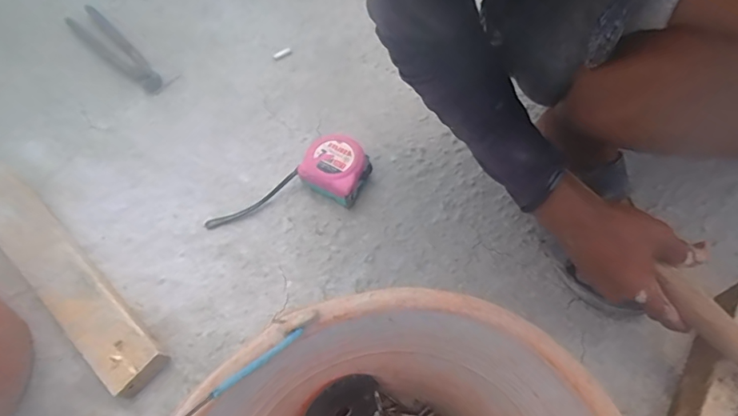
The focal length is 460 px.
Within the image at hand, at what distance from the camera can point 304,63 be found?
2.434 ft

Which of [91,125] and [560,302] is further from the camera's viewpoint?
[91,125]

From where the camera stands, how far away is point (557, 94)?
42.5cm

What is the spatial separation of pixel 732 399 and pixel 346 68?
617 mm

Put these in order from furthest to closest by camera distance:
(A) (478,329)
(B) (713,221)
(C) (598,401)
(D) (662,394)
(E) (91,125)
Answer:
(E) (91,125) → (B) (713,221) → (D) (662,394) → (A) (478,329) → (C) (598,401)

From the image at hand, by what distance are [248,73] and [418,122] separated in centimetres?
28.8

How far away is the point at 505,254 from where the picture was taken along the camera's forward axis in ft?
1.812

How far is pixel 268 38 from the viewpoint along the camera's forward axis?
2.552 feet

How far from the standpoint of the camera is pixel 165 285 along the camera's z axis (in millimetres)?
550

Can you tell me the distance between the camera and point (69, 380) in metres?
0.495

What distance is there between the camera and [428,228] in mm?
573

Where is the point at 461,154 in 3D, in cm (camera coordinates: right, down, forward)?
(12.5, -7.1, 63.0)

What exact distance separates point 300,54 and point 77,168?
14.57 inches

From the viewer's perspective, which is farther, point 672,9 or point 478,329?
point 478,329

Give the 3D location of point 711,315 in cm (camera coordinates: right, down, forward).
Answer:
(30.3, 9.6, 40.6)

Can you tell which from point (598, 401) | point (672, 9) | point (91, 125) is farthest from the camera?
point (91, 125)

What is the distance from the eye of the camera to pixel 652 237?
404 millimetres

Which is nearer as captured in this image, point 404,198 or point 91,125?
point 404,198

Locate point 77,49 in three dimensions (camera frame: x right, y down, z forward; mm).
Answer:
(-517, -280, 829)

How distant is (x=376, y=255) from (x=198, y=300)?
219mm

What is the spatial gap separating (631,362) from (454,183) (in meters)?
0.286

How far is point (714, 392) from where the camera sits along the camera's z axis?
0.411 meters

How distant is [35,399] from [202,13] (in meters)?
0.641
